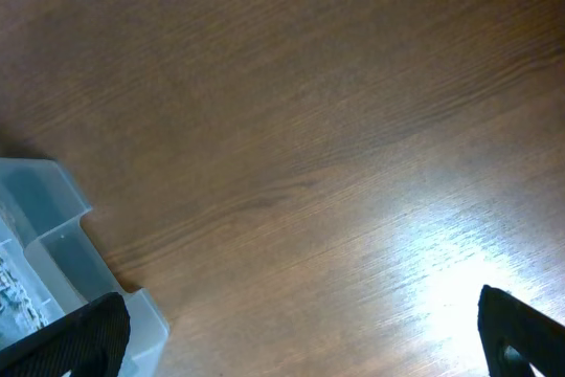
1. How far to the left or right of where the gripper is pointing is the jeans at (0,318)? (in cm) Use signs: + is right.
-24.1
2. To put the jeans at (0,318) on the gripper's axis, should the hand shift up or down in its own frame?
down
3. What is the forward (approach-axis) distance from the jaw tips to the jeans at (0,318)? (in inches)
5.3
